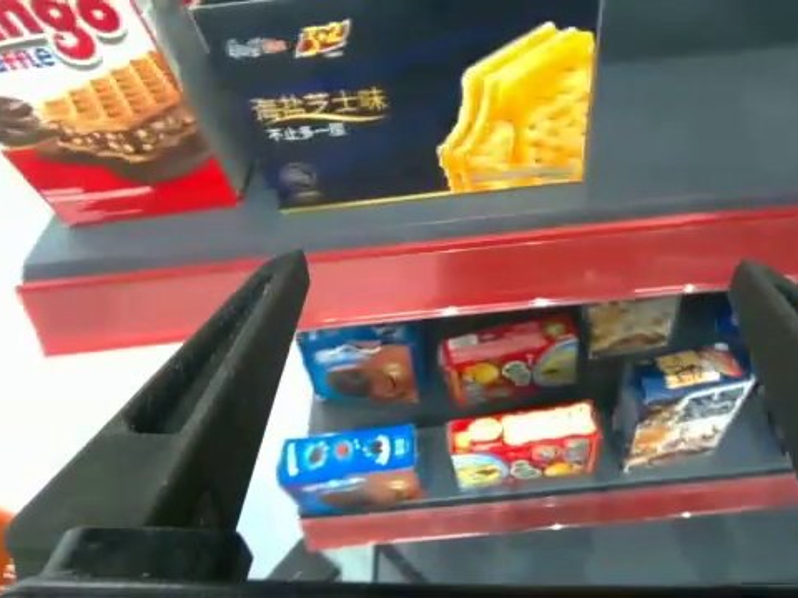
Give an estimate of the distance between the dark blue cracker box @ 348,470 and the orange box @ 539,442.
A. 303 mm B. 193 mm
B.
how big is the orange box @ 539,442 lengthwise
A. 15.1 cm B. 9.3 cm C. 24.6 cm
A.
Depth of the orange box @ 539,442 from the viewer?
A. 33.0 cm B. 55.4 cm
B.
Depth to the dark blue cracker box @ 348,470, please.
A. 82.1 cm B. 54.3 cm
B.
